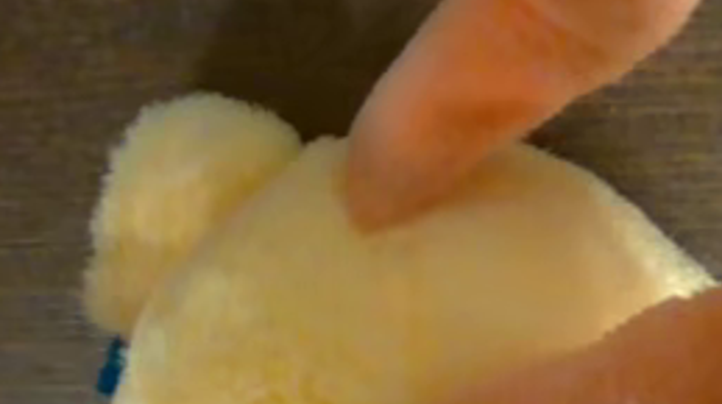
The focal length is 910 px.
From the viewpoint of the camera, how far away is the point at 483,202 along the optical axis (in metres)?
0.091

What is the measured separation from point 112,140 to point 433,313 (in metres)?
0.066

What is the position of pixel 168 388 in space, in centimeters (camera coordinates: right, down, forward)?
(-1.9, 1.9, 9.3)

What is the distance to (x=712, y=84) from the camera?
0.365 feet

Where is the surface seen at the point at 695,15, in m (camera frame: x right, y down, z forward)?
(0.041, -0.023, 0.110)

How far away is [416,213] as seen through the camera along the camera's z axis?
9.1cm

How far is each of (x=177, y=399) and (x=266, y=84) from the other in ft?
0.160

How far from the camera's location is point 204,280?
9.4cm

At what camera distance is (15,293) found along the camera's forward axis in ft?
0.474

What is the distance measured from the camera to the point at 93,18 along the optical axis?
0.428 feet

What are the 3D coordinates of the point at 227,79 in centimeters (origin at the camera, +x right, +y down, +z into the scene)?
(-1.7, -1.6, 12.7)

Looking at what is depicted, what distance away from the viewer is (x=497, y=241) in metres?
0.088

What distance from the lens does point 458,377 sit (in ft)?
0.268

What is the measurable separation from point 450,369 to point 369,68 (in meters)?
0.051

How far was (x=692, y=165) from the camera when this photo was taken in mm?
114
